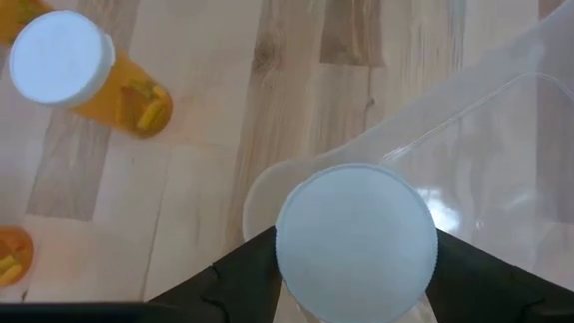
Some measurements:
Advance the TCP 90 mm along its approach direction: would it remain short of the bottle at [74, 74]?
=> no
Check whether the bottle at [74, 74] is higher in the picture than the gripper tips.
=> yes
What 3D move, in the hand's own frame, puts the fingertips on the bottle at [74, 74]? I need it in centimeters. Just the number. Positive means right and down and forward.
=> (-12, -5, 6)
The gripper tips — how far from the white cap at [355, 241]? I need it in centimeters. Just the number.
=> 2
